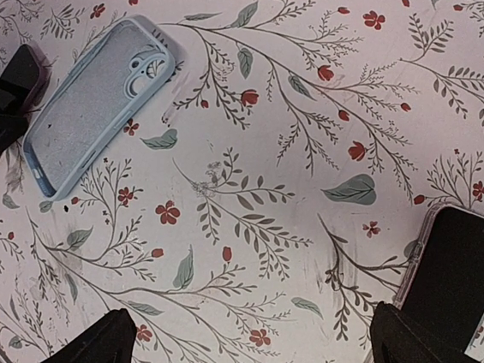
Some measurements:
Is the gripper's right side, from the camera's view, the side facing the phone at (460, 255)?
(A) no
(B) yes
=> (B)
Which direction, left or right, do you sweep the phone to get it farther from the gripper, as the camera sees it?
(A) right
(B) left
=> (A)
